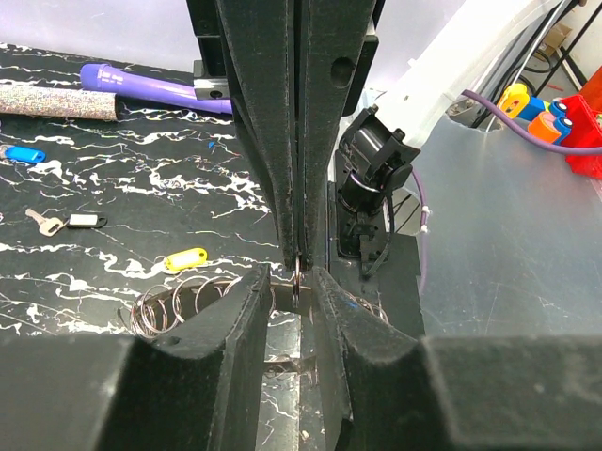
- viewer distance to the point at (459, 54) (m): 0.362
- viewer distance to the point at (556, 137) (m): 0.677
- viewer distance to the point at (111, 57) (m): 0.659
